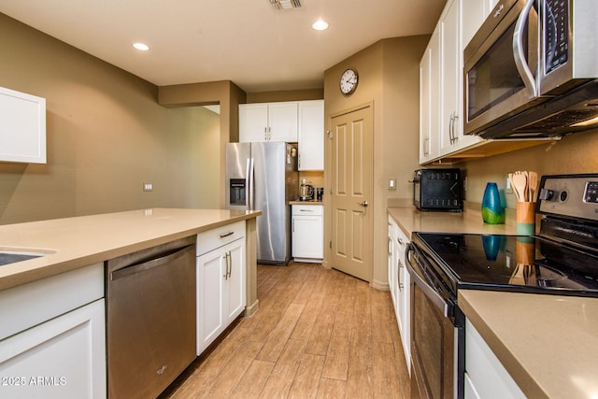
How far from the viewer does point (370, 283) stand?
314cm

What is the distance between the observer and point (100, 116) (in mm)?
3523

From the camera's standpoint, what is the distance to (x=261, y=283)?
3.24 m

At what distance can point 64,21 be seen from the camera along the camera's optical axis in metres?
2.71

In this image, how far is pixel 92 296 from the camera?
1.02 metres

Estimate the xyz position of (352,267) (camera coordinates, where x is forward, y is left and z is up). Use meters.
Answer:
(3.43, -0.65, -0.82)

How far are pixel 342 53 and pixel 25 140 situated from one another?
3.24 m

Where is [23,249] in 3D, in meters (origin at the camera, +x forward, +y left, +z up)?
(1.04, 1.01, -0.18)

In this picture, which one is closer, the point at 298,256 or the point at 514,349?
the point at 514,349

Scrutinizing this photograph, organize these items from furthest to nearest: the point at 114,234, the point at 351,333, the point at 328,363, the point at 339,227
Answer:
the point at 339,227 → the point at 351,333 → the point at 328,363 → the point at 114,234

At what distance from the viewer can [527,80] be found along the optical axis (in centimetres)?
78

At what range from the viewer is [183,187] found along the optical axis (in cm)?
507

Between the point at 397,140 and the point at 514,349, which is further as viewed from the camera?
the point at 397,140

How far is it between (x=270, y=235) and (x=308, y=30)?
2.54 metres

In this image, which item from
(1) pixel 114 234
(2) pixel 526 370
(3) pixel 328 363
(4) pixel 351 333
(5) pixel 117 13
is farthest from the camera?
(5) pixel 117 13

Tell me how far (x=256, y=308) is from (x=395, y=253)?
1.28 metres

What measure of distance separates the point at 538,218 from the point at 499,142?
1.38 ft

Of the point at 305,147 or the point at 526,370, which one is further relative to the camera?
the point at 305,147

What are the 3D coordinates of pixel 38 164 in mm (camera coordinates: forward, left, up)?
(2846, 2601, 346)

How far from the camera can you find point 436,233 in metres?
1.43

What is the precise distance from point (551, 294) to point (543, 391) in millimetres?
395

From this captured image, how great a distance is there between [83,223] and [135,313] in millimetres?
783

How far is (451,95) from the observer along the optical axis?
1.78m
